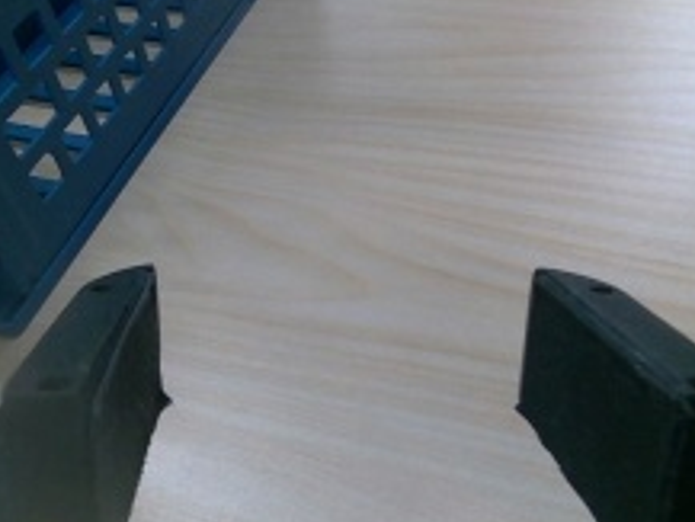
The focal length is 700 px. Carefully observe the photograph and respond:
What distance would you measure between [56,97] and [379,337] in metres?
0.121

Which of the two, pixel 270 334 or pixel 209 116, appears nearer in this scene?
pixel 270 334

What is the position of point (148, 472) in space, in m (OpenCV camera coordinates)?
(-0.051, 0.054, 0.173)

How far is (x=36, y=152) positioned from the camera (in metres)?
0.199

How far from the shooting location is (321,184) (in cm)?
23.5

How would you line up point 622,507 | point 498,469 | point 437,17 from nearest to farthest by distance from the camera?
point 622,507, point 498,469, point 437,17

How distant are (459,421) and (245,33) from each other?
0.193 meters

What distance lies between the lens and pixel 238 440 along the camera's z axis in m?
0.178

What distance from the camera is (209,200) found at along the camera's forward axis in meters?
0.234

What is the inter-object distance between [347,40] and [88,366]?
0.239 meters

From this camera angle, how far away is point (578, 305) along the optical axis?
9.2 centimetres

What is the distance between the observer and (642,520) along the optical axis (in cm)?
7.8

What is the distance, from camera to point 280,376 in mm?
189

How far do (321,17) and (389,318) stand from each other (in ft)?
0.516

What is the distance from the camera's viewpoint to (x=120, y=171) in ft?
0.787

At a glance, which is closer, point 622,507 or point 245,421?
point 622,507

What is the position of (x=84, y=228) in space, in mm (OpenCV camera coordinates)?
(-88, -11, 226)
